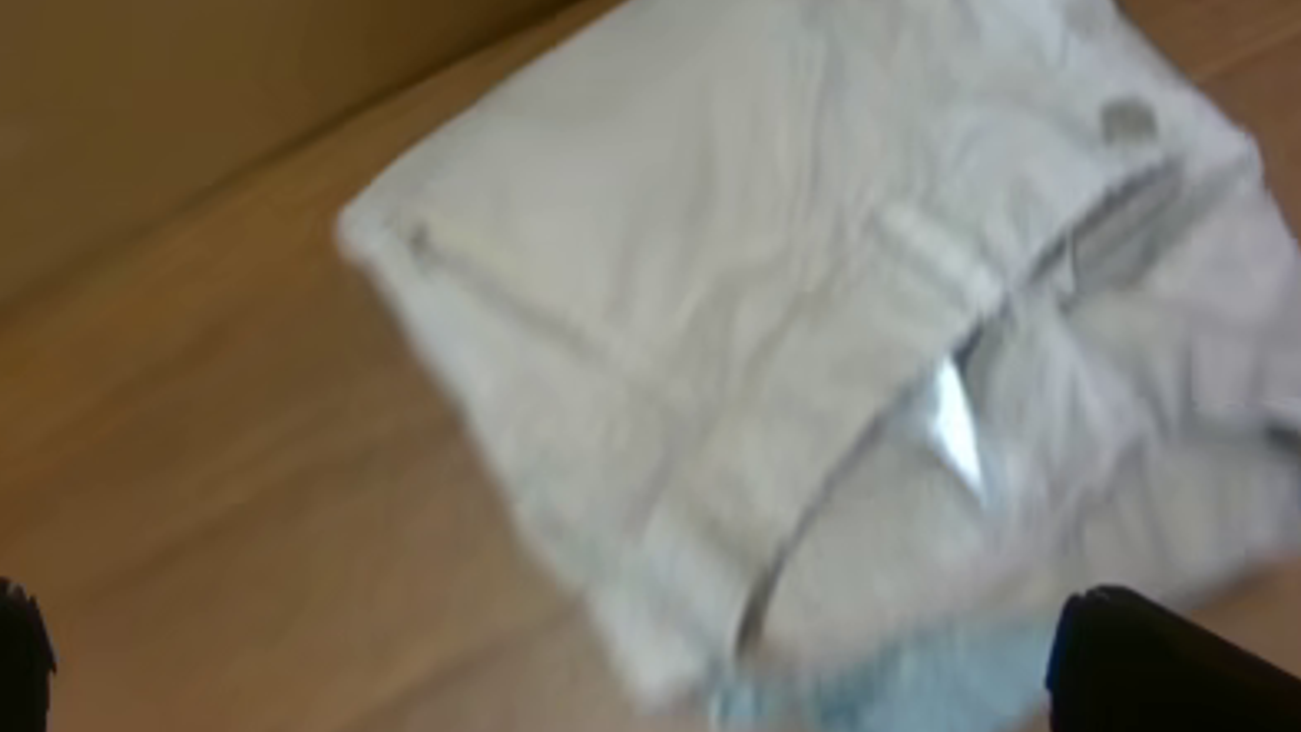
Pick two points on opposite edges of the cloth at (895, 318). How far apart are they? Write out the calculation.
Actual size ≈ 27.2 cm
Edges: (538, 554), (1213, 110)
Size in pixels = sqrt((1213 - 538)^2 + (554 - 110)^2) = 808 px
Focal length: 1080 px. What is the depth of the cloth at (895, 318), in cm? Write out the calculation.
Depth = focal length * actual size / size in pixels = 1080 * 27.2 / 808 = 36.4 cm
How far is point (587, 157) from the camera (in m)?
0.39
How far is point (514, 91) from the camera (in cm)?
41.2
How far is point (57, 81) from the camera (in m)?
0.43
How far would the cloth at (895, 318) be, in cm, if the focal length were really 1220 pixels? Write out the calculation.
Depth = focal length * actual size / size in pixels = 1220 * 27.2 / 808 = 41.1 cm
